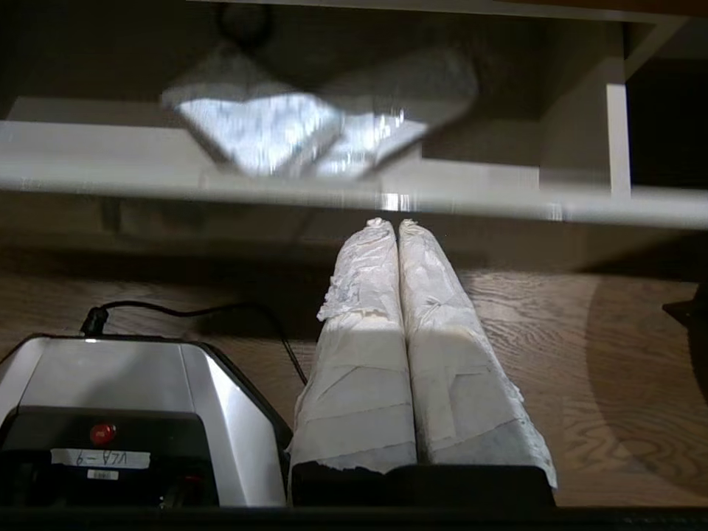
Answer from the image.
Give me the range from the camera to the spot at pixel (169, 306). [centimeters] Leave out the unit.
90.0
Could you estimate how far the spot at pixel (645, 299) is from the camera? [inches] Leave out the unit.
36.6
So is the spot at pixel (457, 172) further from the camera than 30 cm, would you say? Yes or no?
Yes.
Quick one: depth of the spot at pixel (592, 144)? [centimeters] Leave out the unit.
40.0
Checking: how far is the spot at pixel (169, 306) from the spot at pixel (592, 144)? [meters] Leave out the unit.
0.765
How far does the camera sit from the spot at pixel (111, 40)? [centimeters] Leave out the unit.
54.6
